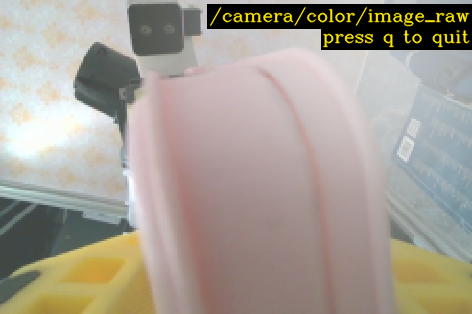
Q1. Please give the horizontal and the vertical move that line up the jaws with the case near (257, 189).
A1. right: 0.1 centimetres and up: 3.8 centimetres

